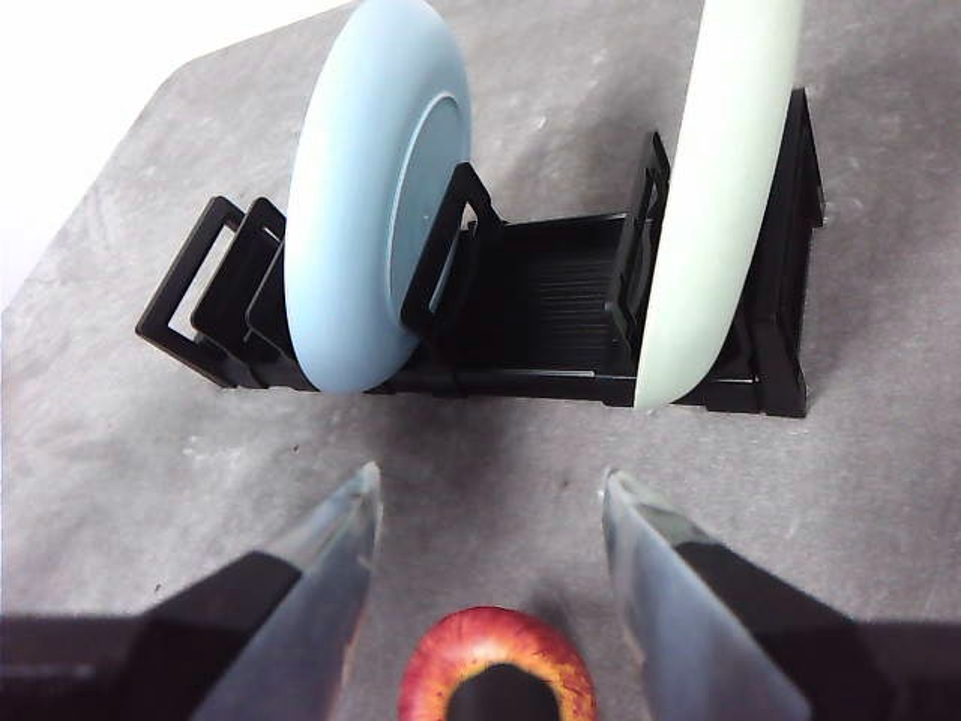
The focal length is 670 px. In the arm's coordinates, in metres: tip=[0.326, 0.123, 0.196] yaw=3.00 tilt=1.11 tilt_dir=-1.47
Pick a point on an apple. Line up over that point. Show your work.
Apple: at (475, 652)
Where the gripper would land: (689, 697)
Gap right in the picture ≈ -0.064 m
Gap up in the picture ≈ 0.008 m
Picture right, in the arm's axes = (cos(yaw), sin(yaw)) = (cos(3.00), sin(3.00)) = (-0.990, 0.141)
Picture up, in the arm's axes = (-sin(yaw), cos(yaw)) = (-0.141, -0.990)
Move = gap right × picture right + gap up × picture up = -0.064 × (-0.990, 0.141) + 0.008 × (-0.141, -0.990) = (0.062, -0.017) m
Goal = tip + move = (0.326, 0.123) + (0.062, -0.017) = (0.388, 0.106) m
Length of the move = √(0.062² + (-0.017)²) = 0.064 m
Already lined up (within 0.02 m)? 0.064 ≥ 0.02, so no
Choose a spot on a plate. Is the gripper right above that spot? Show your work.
Plate: at (385, 135)
Where the gripper would land: (689, 697)
Gap right in the picture ≈ -0.053 m
Gap up in the picture ≈ 0.170 m
Picture right, in the arm's axes = (cos(yaw), sin(yaw)) = (cos(3.00), sin(3.00)) = (-0.990, 0.141)
Picture up, in the arm's axes = (-sin(yaw), cos(yaw)) = (-0.141, -0.990)
Move = gap right × picture right + gap up × picture up = -0.053 × (-0.990, 0.141) + 0.170 × (-0.141, -0.990) = (0.028, -0.176) m
Goal = tip + move = (0.326, 0.123) + (0.028, -0.176) = (0.354, -0.053) m
Length of the move = √(0.028² + (-0.176)²) = 0.178 m
Lined up (within 0.02 m)? 0.178 ≥ 0.02, so no
